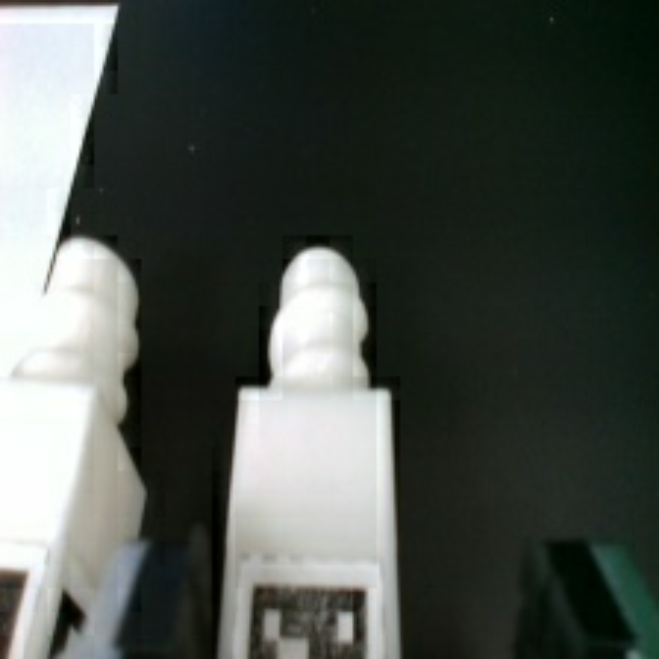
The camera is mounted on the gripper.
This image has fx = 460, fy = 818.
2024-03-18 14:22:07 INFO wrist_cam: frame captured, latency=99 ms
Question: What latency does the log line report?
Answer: The log line reports a latency of 99 ms.

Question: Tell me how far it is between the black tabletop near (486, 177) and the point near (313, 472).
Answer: About 3.8 inches.

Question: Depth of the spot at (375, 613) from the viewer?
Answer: About 3.0 inches.

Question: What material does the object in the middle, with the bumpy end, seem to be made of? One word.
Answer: Plastic

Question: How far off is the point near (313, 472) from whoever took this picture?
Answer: About 3.3 inches.

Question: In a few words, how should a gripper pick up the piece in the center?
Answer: Grasp the flat sides of its body

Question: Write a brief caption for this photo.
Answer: Pale ridged-tip objects on a dark surface

